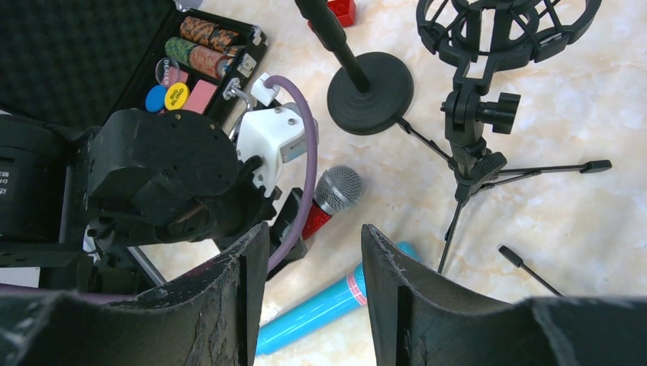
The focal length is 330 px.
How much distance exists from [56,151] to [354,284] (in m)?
0.260

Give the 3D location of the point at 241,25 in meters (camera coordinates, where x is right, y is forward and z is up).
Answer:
(-0.127, 0.506, 0.246)

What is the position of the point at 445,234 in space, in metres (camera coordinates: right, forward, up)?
(0.115, 0.309, -0.046)

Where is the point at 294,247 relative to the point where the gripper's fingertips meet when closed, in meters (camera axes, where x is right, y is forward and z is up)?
(-0.026, 0.192, -0.044)

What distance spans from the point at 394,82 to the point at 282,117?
0.189m

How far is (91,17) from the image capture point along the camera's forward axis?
52.3 cm

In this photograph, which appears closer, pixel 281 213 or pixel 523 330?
pixel 523 330

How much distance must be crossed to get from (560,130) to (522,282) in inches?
6.01

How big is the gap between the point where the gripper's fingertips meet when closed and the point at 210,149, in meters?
0.089

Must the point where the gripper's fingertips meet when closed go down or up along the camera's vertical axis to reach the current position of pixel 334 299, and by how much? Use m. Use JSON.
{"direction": "down", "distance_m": 0.095}

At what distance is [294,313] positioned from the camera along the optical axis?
14.01 inches

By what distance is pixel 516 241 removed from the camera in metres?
0.311

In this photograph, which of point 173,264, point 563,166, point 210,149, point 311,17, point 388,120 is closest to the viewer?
point 210,149

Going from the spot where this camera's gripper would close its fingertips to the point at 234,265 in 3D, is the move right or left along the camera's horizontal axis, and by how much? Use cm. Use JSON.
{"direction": "left", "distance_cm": 2.2}

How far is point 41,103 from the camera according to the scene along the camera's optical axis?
1.702 ft

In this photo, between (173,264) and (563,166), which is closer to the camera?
(563,166)

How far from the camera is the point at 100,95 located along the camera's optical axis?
56.8 centimetres

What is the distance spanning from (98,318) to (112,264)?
0.584 m

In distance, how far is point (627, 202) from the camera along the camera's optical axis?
0.283 metres

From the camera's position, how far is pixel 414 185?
0.366 metres

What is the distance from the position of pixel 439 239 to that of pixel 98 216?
0.294m

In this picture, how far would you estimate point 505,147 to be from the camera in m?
0.336

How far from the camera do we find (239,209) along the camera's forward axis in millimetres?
267

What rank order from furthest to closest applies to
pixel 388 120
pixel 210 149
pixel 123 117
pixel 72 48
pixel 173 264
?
1. pixel 72 48
2. pixel 173 264
3. pixel 388 120
4. pixel 210 149
5. pixel 123 117

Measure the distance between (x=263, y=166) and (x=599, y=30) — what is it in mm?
359

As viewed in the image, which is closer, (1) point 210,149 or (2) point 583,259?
(1) point 210,149

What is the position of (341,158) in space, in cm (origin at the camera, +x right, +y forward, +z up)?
(2.2, 41.3, 3.3)
